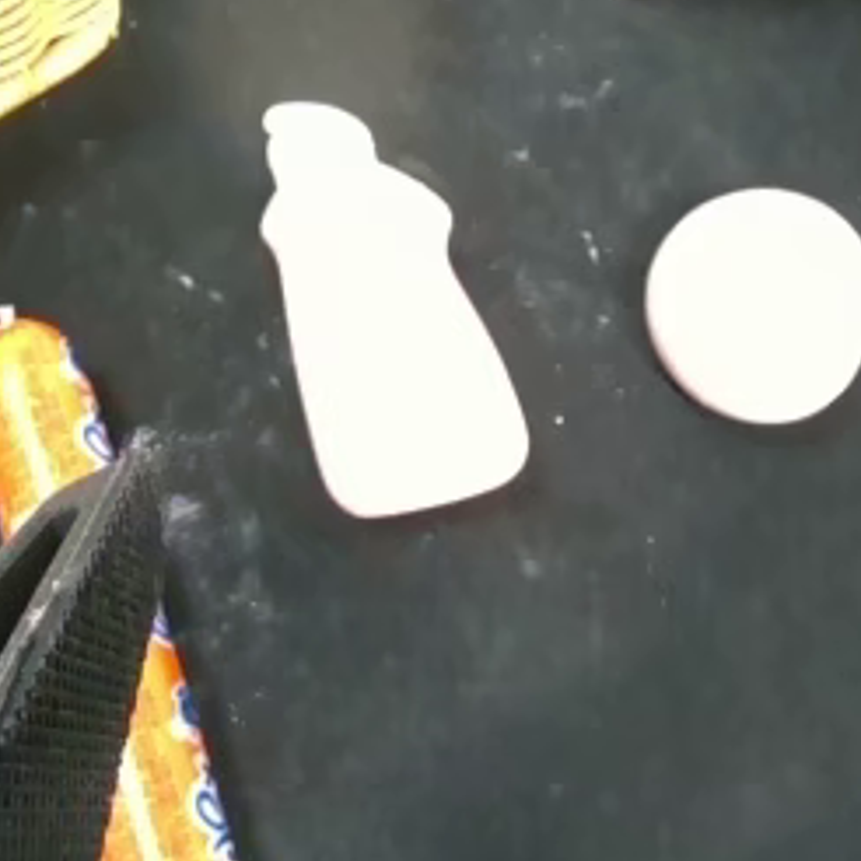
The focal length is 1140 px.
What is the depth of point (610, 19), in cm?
38.3
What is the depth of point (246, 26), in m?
0.342
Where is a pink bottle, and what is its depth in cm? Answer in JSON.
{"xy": [390, 330], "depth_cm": 29.2}
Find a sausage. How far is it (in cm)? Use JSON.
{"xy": [166, 827], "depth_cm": 23.9}
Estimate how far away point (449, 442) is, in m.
0.288
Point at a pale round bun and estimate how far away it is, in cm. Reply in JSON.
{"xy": [761, 302], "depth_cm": 32.3}
